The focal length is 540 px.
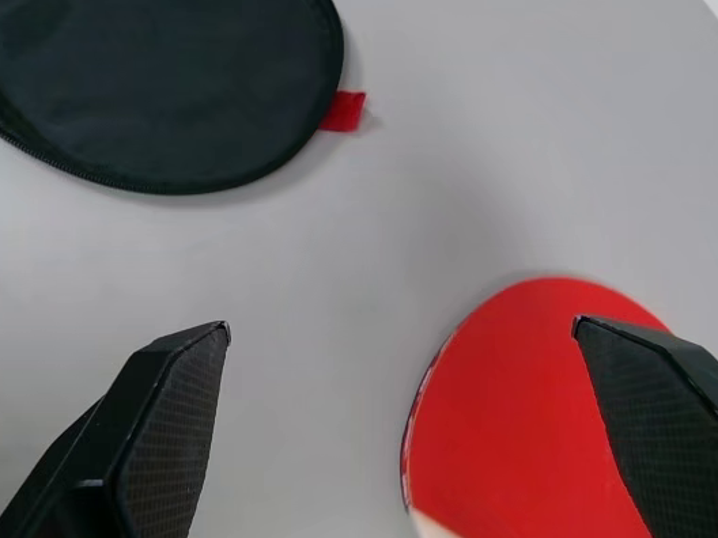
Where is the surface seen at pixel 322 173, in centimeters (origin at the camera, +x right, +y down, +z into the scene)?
(-1.8, -4.8, 26.9)

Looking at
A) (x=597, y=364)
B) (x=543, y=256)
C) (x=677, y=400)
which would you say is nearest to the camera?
(x=677, y=400)

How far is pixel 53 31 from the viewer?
0.251 metres

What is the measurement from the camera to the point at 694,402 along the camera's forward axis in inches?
2.74

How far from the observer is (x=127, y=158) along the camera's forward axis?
9.44 inches

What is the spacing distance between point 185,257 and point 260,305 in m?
0.039

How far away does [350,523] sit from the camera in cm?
21.6

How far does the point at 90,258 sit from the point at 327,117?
133 millimetres

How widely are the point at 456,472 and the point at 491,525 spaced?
27 mm

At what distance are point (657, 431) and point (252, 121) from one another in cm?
23.1

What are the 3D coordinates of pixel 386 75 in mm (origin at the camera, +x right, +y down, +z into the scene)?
(15, -106, 299)

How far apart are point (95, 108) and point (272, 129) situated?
0.267ft

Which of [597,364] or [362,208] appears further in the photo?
[362,208]

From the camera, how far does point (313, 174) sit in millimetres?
268

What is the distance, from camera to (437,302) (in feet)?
0.858

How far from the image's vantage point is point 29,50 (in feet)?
0.801

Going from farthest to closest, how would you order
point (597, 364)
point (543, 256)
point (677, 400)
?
point (543, 256)
point (597, 364)
point (677, 400)

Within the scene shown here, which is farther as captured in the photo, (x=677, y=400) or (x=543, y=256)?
(x=543, y=256)

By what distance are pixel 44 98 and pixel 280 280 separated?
135mm

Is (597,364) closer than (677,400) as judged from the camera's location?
No

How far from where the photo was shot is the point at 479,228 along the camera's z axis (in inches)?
11.07

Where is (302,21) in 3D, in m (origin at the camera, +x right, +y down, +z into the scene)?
(-0.030, -0.132, 0.289)

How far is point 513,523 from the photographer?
0.227 metres
